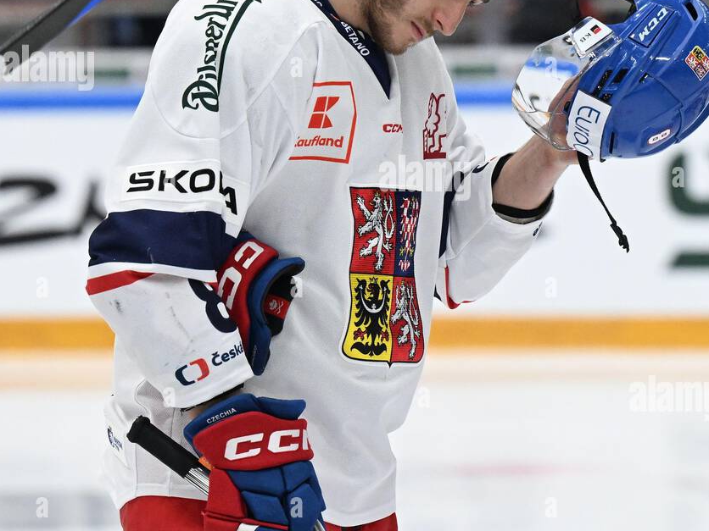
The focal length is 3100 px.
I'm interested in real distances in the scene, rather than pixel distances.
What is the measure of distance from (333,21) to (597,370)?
7.74 meters

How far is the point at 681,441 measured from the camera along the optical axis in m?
9.69

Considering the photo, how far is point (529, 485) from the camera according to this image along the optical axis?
28.6 ft

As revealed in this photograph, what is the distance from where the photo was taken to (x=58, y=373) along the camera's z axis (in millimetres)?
11700

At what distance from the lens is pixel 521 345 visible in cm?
1213

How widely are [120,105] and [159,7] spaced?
66cm

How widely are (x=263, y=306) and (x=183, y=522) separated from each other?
0.95ft

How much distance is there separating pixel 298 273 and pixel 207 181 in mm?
335

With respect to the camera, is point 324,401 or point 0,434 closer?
point 324,401

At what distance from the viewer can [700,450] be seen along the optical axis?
942 cm

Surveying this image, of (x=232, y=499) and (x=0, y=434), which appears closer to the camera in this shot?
(x=232, y=499)

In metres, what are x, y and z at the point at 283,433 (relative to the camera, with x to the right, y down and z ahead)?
(-0.08, 0.19, 3.55)

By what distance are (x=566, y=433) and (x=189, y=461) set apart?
244 inches

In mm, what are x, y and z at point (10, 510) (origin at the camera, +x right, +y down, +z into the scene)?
(-915, 652, 8292)

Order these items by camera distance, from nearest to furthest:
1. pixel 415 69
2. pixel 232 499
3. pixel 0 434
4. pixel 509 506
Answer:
pixel 232 499 → pixel 415 69 → pixel 509 506 → pixel 0 434

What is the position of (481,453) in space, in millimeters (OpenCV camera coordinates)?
(387, 575, 9472)

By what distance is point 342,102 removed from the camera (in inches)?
151

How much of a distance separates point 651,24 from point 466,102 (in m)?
8.43

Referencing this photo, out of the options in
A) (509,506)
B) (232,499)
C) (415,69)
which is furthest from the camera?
(509,506)

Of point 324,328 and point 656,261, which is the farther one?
point 656,261

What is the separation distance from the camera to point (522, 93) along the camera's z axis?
4067mm

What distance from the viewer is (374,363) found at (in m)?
3.96

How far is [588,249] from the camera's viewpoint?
39.4ft
